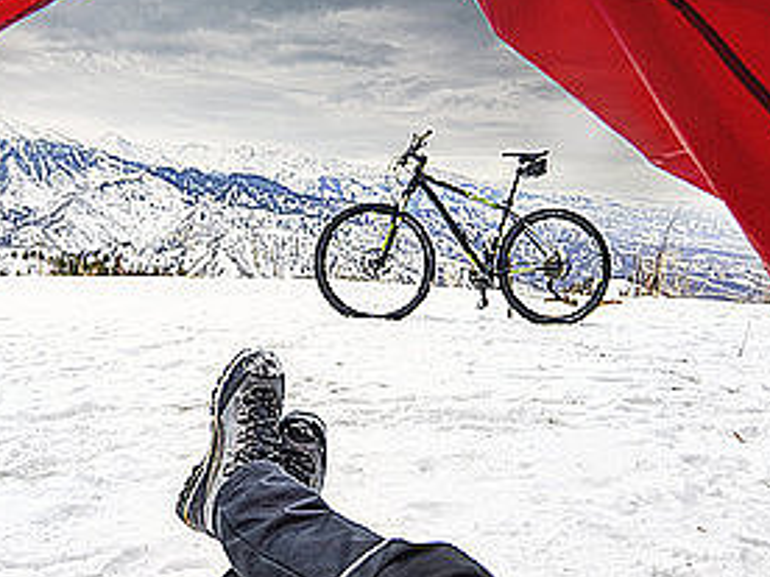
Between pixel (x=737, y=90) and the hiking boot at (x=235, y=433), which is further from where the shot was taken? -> hiking boot at (x=235, y=433)
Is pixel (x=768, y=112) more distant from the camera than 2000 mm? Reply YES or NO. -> NO
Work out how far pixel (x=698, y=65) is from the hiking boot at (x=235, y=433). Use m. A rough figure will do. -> 0.77
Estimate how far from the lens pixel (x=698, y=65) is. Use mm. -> 1040
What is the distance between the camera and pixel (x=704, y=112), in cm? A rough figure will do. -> 104
